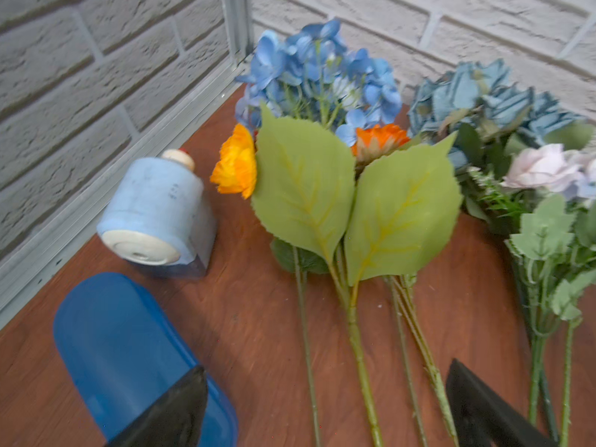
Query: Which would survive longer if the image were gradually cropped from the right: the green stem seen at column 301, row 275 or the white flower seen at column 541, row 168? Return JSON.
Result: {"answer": "the green stem"}
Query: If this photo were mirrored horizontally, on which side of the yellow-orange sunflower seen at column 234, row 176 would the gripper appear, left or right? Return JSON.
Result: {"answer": "left"}
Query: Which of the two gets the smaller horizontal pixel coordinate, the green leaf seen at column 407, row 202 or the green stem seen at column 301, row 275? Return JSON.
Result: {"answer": "the green stem"}
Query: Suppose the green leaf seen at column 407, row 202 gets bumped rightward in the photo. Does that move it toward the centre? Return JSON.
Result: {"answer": "no"}
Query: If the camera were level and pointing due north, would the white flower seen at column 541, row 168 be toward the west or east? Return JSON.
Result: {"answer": "east"}
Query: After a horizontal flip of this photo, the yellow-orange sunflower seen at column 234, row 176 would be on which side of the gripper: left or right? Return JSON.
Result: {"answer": "right"}
